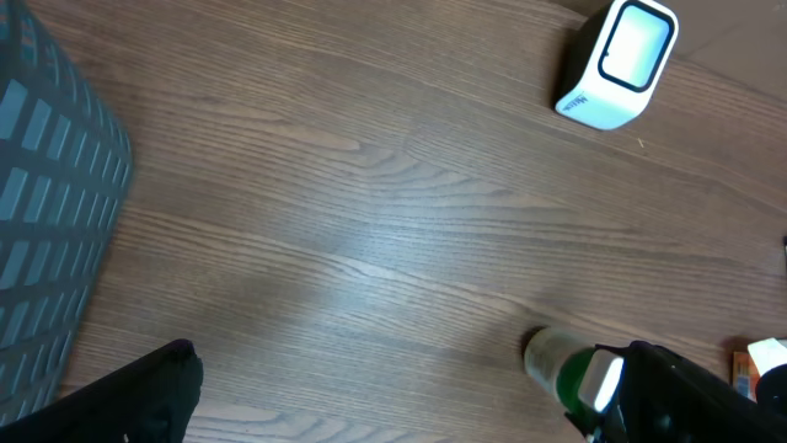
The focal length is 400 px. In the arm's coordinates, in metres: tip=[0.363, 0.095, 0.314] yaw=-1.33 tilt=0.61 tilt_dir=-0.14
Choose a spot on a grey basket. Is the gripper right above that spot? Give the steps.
Grey basket: at (64, 137)
Spot straight below the gripper: (313, 287)
Offset right in the image ≈ -0.152 m
Offset up in the image ≈ 0.093 m
Image right, in the arm's axes = (cos(yaw), sin(yaw)) = (cos(-1.33), sin(-1.33)) = (0.238, -0.971)
Image up, in the arm's axes = (-sin(yaw), cos(yaw)) = (0.971, 0.238)
Move = offset right × image right + offset up × image up = -0.152 × (0.238, -0.971) + 0.093 × (0.971, 0.238) = (0.054, 0.170) m
Goal = tip + move = (0.363, 0.095) + (0.054, 0.170) = (0.417, 0.265) m
Length of the move = √(0.054² + 0.170²) = 0.178 m
Lined up (within 0.02 m)? 0.178 ≥ 0.02, so no
